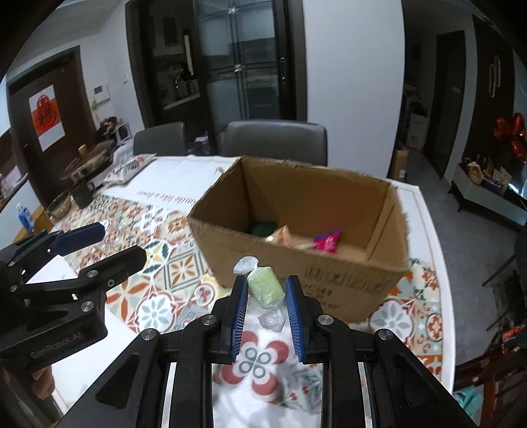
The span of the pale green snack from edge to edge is 0.017 m.
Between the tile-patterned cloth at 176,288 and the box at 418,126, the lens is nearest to the tile-patterned cloth.
